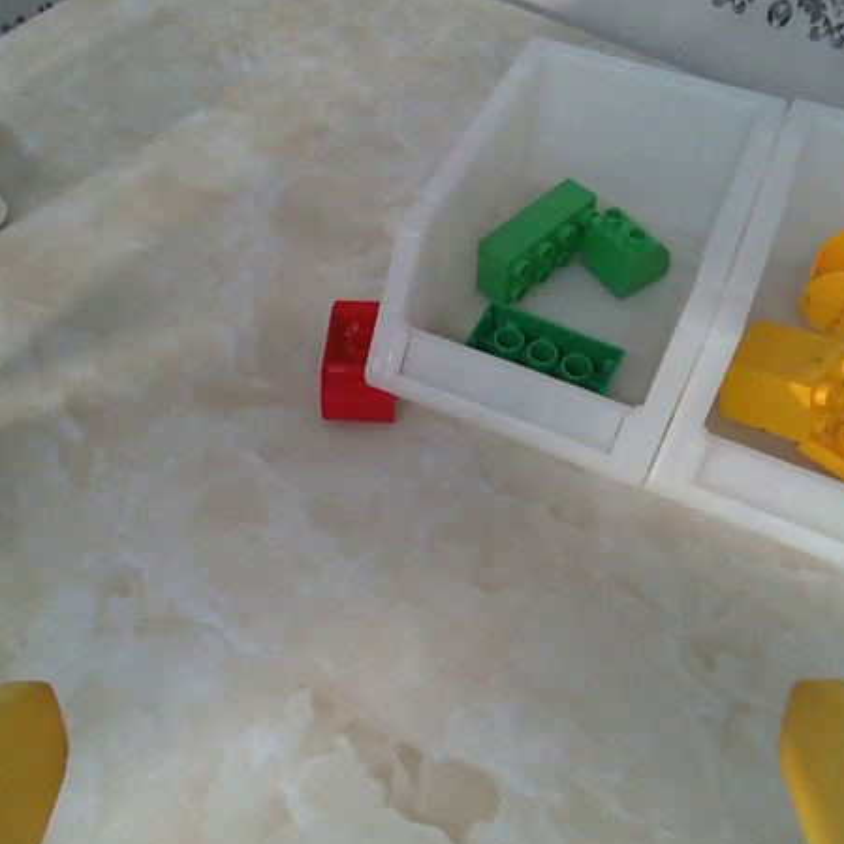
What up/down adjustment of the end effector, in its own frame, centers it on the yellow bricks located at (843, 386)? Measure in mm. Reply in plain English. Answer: Shift 39 millimeters down.
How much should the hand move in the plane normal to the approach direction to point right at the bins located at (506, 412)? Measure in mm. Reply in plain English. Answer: Shift 35 millimeters to the right and 46 millimeters down.
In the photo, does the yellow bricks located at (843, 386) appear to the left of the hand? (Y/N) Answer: N
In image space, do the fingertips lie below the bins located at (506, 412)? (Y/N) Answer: Y.
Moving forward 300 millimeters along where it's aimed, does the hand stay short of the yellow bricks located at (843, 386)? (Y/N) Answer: N
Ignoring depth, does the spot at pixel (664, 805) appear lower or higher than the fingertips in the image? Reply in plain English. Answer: The spot at pixel (664, 805) is lower in the image.
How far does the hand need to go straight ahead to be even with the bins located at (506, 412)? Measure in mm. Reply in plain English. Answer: I'd say 201 millimeters.
